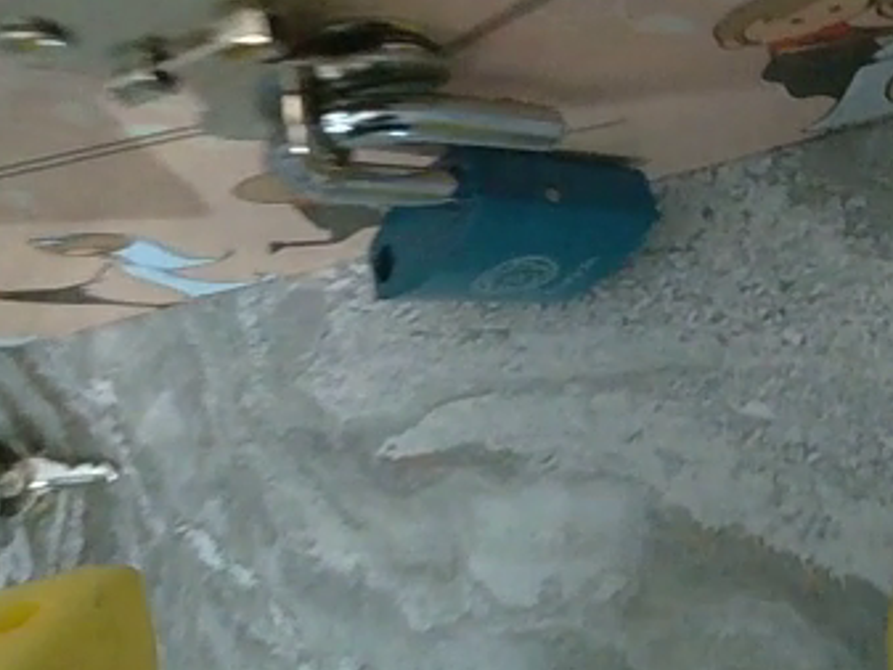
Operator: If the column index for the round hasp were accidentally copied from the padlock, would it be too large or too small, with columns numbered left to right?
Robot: too large
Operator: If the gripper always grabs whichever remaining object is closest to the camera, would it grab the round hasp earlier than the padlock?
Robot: yes
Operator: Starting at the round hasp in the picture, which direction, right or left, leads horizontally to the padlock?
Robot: right
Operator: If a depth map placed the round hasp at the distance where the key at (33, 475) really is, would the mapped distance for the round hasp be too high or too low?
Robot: too high
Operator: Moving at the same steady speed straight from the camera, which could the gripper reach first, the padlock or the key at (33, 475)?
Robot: the padlock
